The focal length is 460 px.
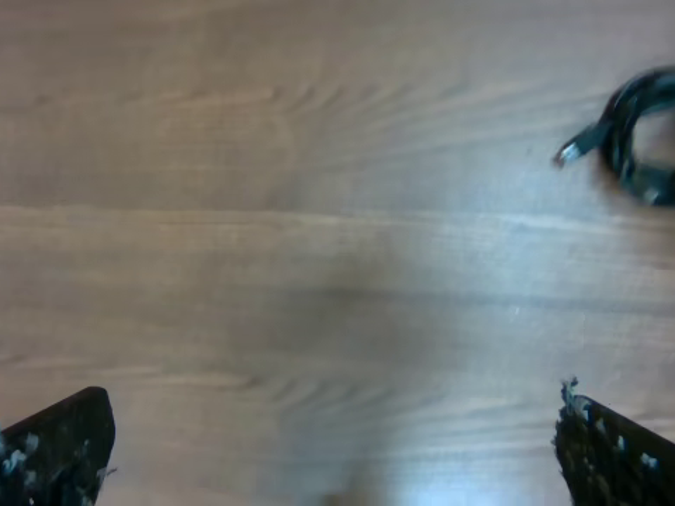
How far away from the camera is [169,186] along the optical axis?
47.0cm

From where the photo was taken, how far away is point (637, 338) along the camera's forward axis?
1.259ft

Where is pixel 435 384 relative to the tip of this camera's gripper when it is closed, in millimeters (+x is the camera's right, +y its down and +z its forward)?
(89, 86, 320)

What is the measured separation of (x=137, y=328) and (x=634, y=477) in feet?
1.571

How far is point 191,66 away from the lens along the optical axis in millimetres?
469

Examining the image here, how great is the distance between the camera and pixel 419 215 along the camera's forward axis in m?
0.421

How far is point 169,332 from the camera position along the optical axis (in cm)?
46.7

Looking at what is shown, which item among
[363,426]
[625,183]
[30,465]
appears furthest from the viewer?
[363,426]

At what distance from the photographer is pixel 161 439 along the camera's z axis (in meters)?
0.468

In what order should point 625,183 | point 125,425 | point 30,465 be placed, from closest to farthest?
point 30,465 < point 625,183 < point 125,425

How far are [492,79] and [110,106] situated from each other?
0.390 m

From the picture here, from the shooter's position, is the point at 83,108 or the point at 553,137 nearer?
the point at 553,137

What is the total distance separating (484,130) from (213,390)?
14.20 inches

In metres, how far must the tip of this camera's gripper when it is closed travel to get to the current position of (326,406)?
0.358

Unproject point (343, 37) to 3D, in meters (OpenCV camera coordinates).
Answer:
(0.006, -0.208, 0.439)

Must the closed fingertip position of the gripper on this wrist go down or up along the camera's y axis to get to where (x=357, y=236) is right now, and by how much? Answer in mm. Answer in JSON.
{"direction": "up", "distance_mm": 49}

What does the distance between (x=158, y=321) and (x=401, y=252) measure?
0.846ft

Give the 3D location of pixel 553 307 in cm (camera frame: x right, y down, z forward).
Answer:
(18.9, 4.7, 39.7)

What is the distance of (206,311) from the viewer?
0.460 meters

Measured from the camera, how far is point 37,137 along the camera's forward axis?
0.502 metres

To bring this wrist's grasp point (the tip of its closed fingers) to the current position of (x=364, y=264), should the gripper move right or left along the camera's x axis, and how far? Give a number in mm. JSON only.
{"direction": "right", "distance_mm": 26}

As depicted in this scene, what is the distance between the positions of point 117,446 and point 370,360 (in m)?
0.286

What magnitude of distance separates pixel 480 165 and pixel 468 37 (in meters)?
0.119

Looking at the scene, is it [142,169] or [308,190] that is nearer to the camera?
[308,190]

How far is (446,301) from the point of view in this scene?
415 millimetres

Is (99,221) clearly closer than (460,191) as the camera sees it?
No

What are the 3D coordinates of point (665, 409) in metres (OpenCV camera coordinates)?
(0.277, 0.132, 0.379)
